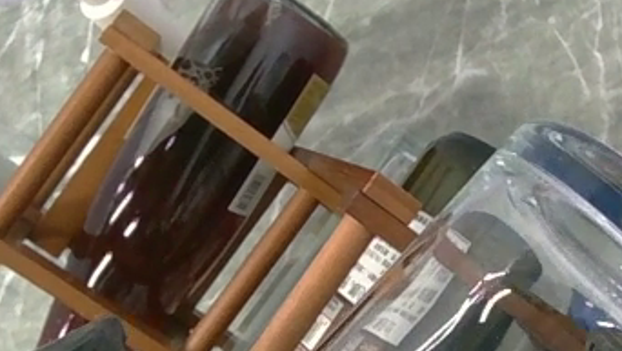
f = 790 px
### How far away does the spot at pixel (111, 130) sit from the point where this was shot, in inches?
16.1

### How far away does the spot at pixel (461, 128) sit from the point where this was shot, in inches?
20.8

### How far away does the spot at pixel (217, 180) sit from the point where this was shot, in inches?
15.7

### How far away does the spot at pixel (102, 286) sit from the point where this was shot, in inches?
16.4

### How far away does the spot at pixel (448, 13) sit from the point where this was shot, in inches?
22.4

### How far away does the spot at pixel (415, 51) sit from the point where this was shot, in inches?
22.4

